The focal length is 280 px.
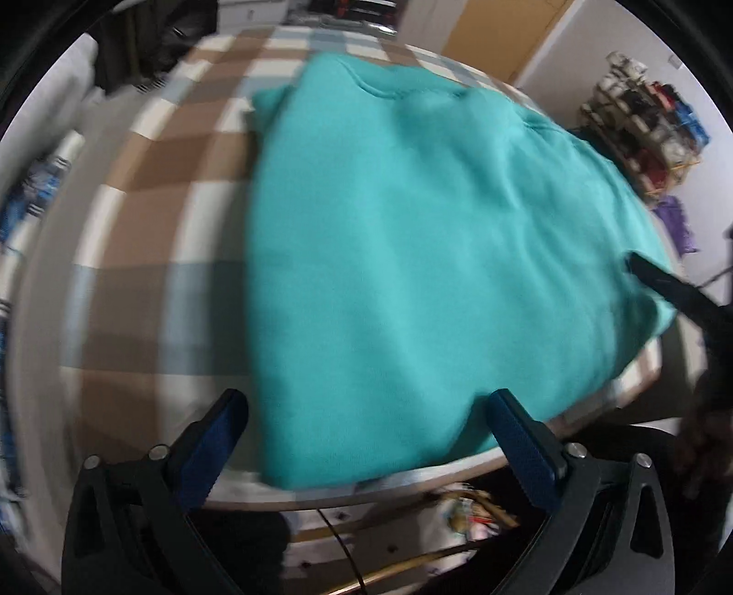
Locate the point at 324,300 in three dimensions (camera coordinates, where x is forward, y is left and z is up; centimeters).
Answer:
(9.8, 1.5, 0.5)

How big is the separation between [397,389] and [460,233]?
0.080 metres

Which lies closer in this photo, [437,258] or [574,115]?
[437,258]

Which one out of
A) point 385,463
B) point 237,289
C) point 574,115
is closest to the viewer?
point 385,463

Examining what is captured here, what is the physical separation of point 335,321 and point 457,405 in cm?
5.7

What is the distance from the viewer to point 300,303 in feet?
0.315

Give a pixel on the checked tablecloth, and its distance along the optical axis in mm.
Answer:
(151, 192), 141 mm

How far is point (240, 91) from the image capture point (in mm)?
195

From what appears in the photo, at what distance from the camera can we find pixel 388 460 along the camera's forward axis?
96 millimetres

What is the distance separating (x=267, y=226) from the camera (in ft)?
0.330

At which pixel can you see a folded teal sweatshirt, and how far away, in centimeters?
(422, 256), 11.9 centimeters

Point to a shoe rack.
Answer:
(642, 123)

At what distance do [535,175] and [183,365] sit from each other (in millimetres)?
237

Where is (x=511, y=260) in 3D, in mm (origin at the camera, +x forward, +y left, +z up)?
(131, -73, 27)

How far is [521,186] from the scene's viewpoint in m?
0.149

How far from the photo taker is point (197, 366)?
120 millimetres

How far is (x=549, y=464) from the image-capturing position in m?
0.061

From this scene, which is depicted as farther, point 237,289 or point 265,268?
point 237,289

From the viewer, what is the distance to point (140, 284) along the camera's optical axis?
122 mm

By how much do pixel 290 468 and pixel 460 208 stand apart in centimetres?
14.0
